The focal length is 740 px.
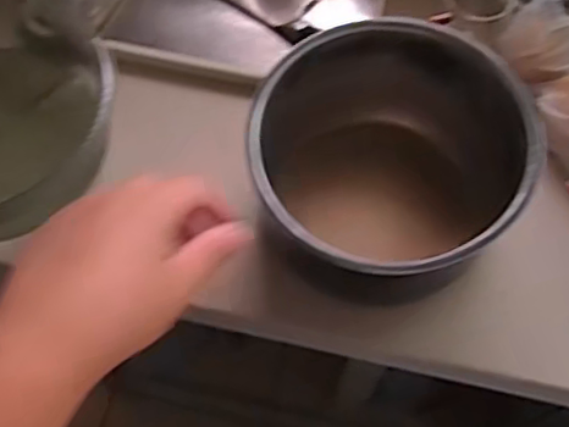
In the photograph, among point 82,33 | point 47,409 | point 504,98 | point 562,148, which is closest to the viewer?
point 47,409

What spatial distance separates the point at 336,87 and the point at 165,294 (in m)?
0.422

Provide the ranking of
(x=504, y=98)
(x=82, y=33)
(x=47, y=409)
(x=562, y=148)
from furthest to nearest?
(x=82, y=33) → (x=562, y=148) → (x=504, y=98) → (x=47, y=409)

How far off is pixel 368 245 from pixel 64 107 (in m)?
0.342

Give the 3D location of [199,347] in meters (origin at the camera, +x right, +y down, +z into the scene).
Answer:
(-0.161, 0.253, 1.394)

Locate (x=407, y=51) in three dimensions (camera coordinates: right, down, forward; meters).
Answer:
(0.112, -0.148, 0.681)

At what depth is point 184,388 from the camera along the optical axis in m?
1.384

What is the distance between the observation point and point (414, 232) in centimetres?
73.2

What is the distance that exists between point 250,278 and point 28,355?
1.362 ft

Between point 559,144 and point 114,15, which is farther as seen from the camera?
point 114,15

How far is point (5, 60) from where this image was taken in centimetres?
78.0

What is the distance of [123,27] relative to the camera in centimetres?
79.8

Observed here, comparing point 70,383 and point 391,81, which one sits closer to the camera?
point 70,383

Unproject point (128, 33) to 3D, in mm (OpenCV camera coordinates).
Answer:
(-167, -193, 796)

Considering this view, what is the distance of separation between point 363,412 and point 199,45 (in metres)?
0.845

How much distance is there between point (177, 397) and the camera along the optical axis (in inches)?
54.40

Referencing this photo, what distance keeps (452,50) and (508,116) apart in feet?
0.251

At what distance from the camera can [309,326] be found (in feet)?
2.317

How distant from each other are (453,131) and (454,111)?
0.019m

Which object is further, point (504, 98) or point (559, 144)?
point (559, 144)

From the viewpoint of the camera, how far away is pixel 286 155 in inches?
29.44

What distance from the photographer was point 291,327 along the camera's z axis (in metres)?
0.708

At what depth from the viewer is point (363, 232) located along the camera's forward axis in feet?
2.460
